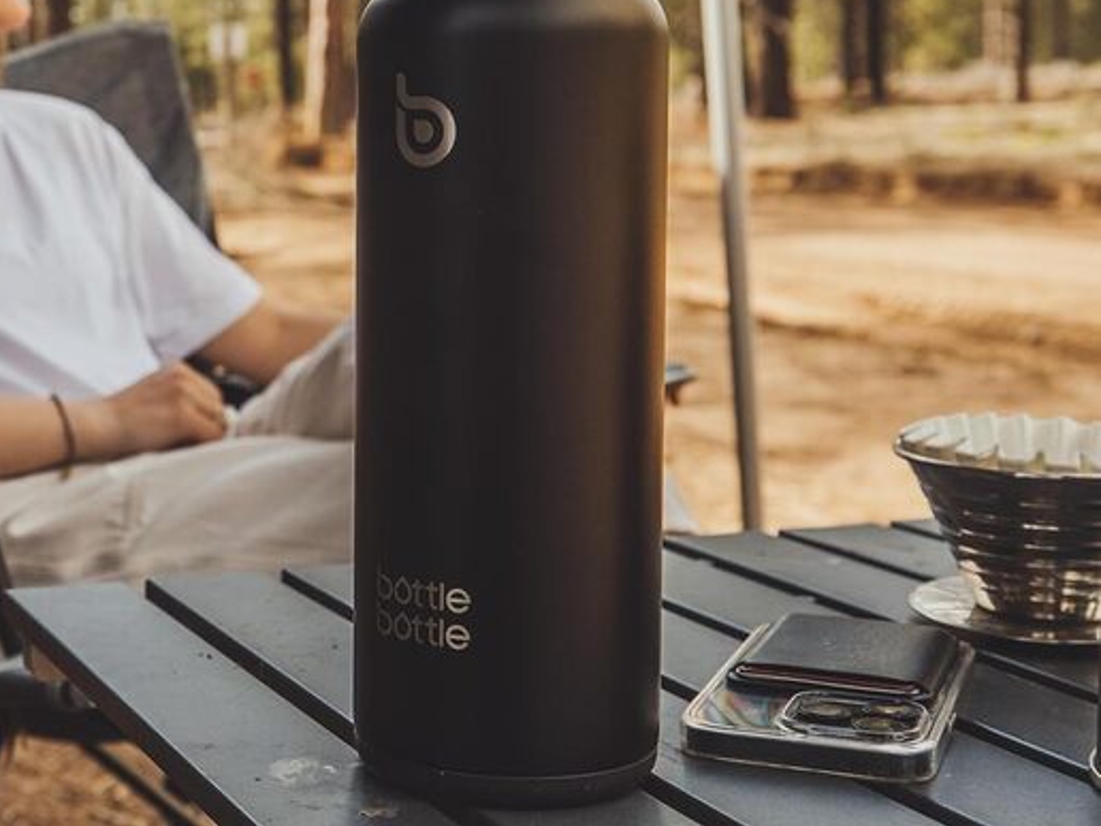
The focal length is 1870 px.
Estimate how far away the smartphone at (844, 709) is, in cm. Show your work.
Edge pixels: (687, 705), (948, 738)
Real size across the view ≈ 12.5 cm
Apparent size = √((948 − 687)² + (738 − 705)²) = 263 px
Depth = focal length × real size ÷ apparent size = 1870 × 12.5 ÷ 263 = 88.9 cm
